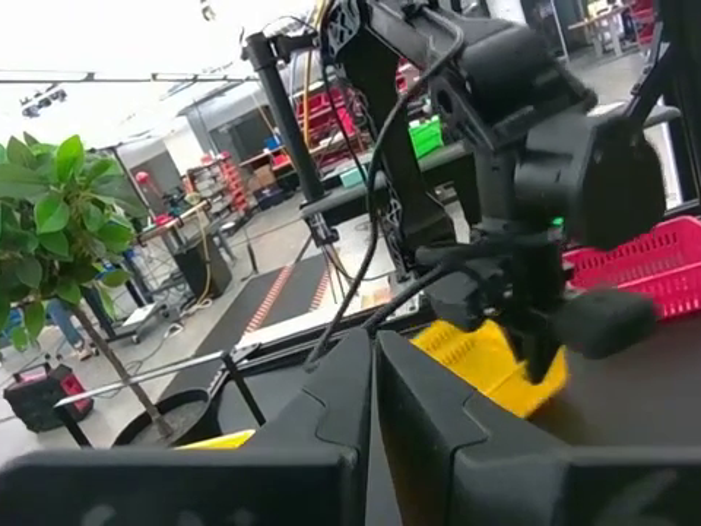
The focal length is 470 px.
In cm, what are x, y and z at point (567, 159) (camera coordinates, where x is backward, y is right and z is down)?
(-26.3, 11.8, -5.6)

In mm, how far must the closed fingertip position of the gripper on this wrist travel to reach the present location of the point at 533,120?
224

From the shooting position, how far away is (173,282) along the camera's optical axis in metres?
4.549

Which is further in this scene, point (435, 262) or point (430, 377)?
point (435, 262)

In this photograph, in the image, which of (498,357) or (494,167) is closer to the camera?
(494,167)

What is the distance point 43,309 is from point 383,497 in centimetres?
34.0

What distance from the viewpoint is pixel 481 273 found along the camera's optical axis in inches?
12.99

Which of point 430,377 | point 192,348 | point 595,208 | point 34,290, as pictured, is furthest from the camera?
point 192,348

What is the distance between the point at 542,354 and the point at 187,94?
436.5cm

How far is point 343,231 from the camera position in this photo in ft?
3.809

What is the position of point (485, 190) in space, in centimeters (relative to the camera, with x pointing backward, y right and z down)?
(-33.1, 9.3, -5.0)

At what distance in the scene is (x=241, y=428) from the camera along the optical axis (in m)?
0.602

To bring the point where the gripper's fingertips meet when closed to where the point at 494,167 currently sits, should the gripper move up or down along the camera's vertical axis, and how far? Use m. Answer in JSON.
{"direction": "up", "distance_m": 0.082}

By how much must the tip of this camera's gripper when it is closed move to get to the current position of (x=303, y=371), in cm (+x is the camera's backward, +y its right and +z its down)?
(-57.4, -7.4, 13.8)

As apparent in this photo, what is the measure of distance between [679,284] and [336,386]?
49.9 cm

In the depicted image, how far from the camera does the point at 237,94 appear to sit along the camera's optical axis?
166.83 inches

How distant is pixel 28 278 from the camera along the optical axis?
1.186 feet

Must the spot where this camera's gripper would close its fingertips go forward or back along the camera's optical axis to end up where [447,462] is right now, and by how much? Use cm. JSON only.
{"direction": "back", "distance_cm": 4.9}

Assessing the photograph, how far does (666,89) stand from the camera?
1.802ft

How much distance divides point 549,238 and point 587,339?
0.067 m

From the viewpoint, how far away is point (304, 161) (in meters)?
1.106

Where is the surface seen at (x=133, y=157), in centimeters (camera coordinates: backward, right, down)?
(-410.1, -192.2, -93.8)

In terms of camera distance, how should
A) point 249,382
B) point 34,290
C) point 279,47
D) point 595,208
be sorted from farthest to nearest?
point 279,47, point 249,382, point 34,290, point 595,208

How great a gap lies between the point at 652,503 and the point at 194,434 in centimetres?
52.5

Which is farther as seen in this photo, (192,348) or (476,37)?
(192,348)

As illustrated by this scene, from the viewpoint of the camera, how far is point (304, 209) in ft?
3.723

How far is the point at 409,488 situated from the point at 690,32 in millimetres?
630
